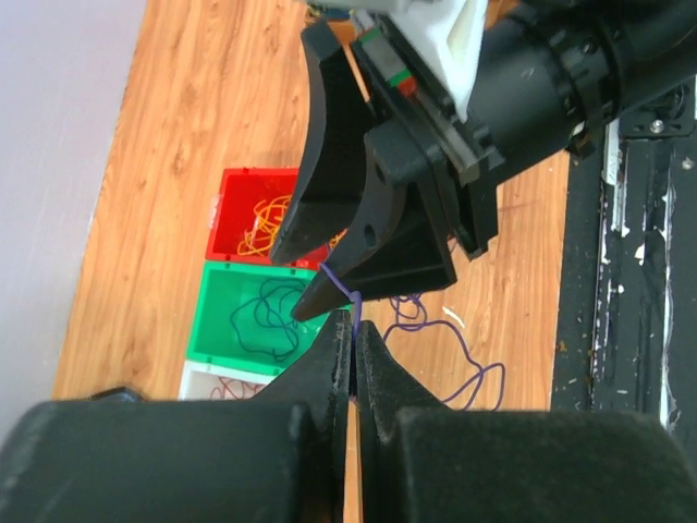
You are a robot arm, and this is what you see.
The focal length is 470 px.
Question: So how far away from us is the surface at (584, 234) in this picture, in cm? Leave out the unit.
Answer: 51.4

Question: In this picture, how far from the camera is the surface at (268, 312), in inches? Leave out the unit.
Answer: 24.2

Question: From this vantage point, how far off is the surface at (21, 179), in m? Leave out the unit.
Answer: 0.658

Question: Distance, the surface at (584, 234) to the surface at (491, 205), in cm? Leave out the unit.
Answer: 39.5

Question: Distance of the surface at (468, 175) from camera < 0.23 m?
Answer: Yes

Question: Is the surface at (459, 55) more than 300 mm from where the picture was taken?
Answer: No

